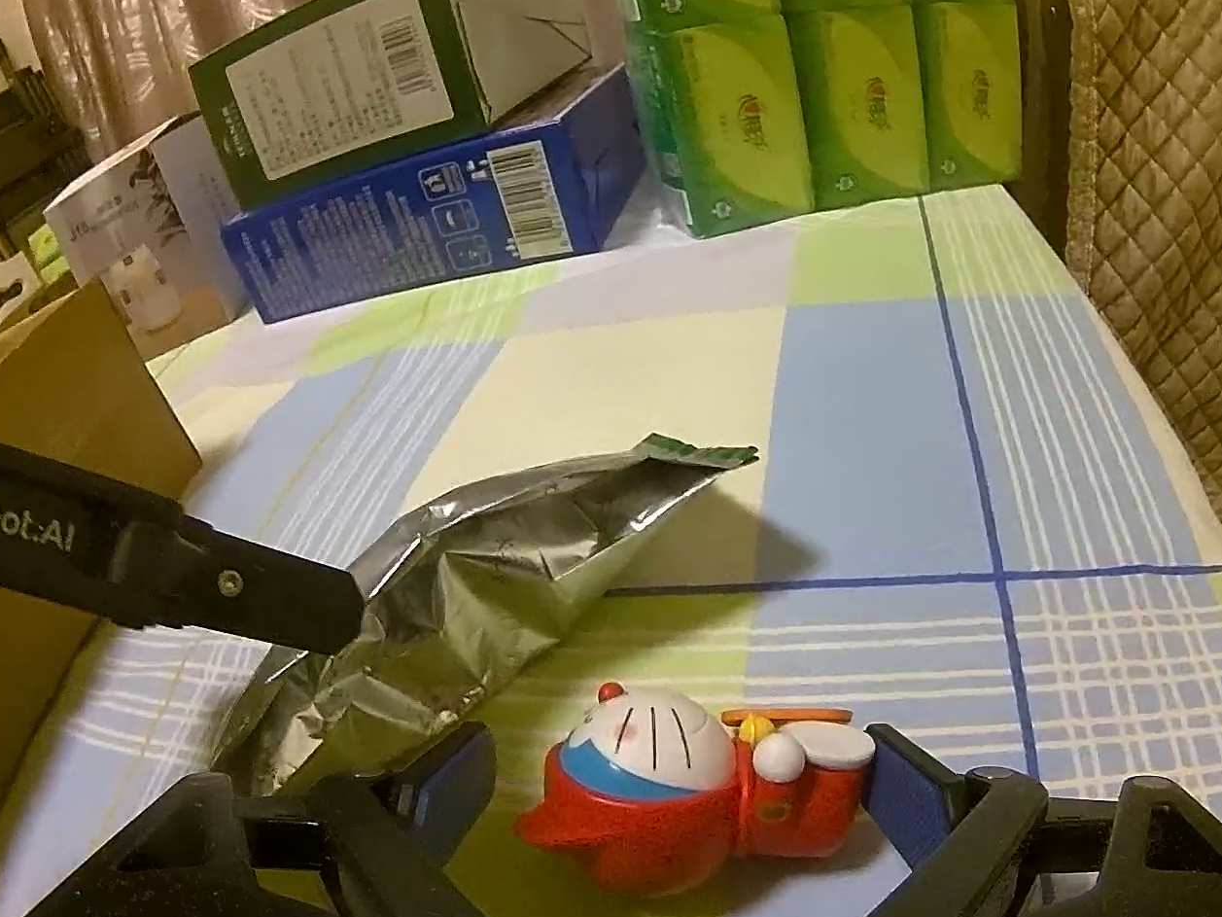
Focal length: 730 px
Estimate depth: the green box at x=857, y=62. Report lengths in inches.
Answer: 13.6 inches
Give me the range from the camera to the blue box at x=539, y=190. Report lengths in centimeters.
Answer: 38.5 centimeters
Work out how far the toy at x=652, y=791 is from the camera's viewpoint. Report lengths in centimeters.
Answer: 11.8 centimeters
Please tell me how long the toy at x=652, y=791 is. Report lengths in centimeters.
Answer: 5.6 centimeters
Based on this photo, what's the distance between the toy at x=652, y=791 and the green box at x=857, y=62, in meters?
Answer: 0.417 meters
